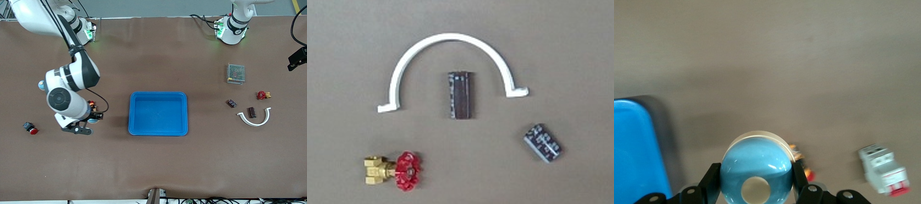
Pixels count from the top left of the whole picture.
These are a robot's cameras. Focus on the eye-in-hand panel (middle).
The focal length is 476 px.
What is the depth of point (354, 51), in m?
0.644
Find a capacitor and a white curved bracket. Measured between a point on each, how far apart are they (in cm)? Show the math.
Capacitor: pixel (542, 143), depth: about 62.0 cm
White curved bracket: pixel (453, 38), depth: about 61.6 cm
Difference in the image plane: about 17.9 cm
Depth difference = 62.0 - 61.6 = 0.4 cm
Straight-line distance = sqrt(difference in the image plane^2 + depth difference^2) = sqrt(17.9^2 + 0.4^2) = 17.9 cm
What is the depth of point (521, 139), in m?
0.647
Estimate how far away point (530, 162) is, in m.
0.651
